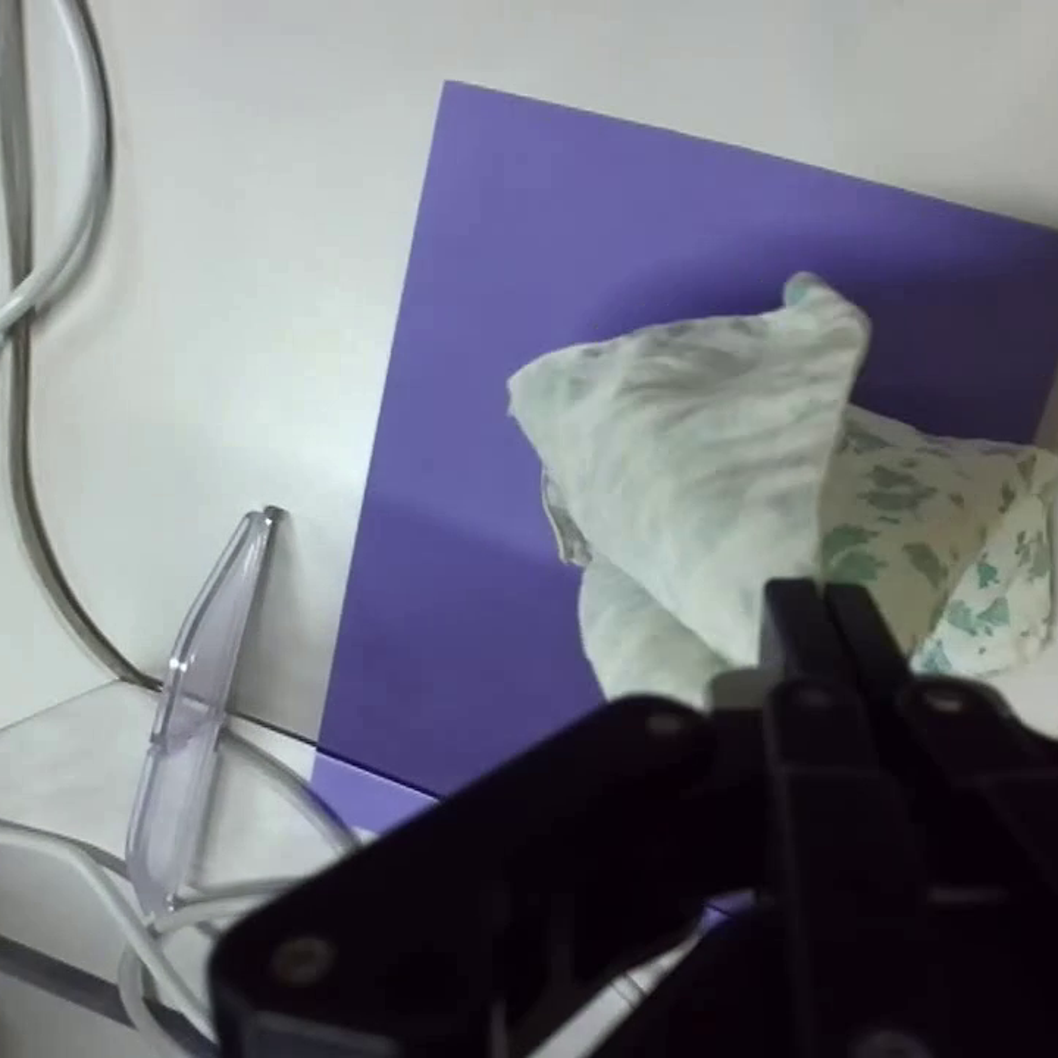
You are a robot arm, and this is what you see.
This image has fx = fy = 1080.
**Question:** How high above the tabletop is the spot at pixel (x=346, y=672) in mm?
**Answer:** 0

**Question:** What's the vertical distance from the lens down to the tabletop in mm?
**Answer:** 433

